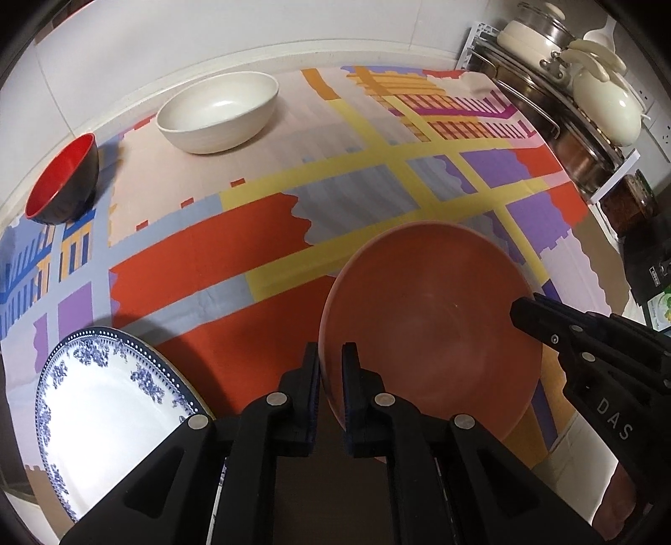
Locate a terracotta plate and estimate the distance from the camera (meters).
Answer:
(427,318), 0.150 meters

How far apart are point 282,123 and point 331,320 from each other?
0.777ft

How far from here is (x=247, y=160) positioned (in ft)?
0.700

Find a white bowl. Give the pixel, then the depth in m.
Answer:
(218, 111), 0.225 m

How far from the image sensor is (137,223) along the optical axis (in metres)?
0.181

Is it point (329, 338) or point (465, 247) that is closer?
point (329, 338)

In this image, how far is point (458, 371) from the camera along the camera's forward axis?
0.141 m

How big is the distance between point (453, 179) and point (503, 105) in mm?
320

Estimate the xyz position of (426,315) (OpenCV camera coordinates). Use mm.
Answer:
(58, 19, 150)

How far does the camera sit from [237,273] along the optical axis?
0.563 feet

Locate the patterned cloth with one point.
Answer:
(260, 234)

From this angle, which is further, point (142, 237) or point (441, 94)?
point (441, 94)

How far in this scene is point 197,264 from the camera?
0.172 meters

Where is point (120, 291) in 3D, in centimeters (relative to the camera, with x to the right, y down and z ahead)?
(-17.3, 0.5, 15.7)

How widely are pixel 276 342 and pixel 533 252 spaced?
0.848 ft

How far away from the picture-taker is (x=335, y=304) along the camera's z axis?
117 mm

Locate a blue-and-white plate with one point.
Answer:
[109, 411]

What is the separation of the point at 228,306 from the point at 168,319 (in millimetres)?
47

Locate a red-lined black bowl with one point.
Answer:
(63, 180)

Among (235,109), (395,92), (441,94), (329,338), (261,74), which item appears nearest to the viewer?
(329,338)

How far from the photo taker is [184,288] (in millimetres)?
164

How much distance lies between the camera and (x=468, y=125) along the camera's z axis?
284mm
